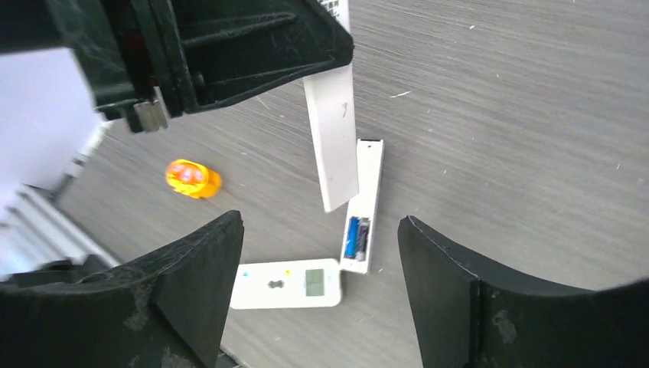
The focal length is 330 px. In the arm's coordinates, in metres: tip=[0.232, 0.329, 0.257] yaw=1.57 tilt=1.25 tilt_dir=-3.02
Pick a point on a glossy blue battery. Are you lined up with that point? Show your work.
Glossy blue battery: pixel (351, 239)
Going straight down, the gripper lands at: (398, 270)
Offset right in the image: about -0.044 m
Offset up in the image: about 0.032 m
Image right, in the arm's axes = (cos(yaw), sin(yaw)) = (cos(1.57), sin(1.57)) = (0.001, 1.000)
Image up, in the arm's axes = (-sin(yaw), cos(yaw)) = (-1.000, 0.001)
Move = offset right * image right + offset up * image up = -0.044 * (0.001, 1.000) + 0.032 * (-1.000, 0.001) = (-0.032, -0.044) m
New position = tip + move = (0.232, 0.329) + (-0.032, -0.044) = (0.200, 0.285) m
Distance to move = sqrt((-0.032)^2 + (-0.044)^2) = 0.054 m
Lined up (within 0.02 m)? 0.054 >= 0.02, so no
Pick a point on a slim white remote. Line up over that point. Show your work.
Slim white remote: pixel (370, 180)
Going straight down, the gripper lands at: (398, 270)
Offset right in the image: about -0.020 m
Offset up in the image: about 0.096 m
Image right, in the arm's axes = (cos(yaw), sin(yaw)) = (cos(1.57), sin(1.57)) = (0.001, 1.000)
Image up, in the arm's axes = (-sin(yaw), cos(yaw)) = (-1.000, 0.001)
Move = offset right * image right + offset up * image up = -0.020 * (0.001, 1.000) + 0.096 * (-1.000, 0.001) = (-0.096, -0.020) m
New position = tip + move = (0.232, 0.329) + (-0.096, -0.020) = (0.136, 0.309) m
Distance to move = sqrt((-0.096)^2 + (-0.020)^2) = 0.098 m
Lined up already (within 0.02 m)? 0.098 >= 0.02, so no
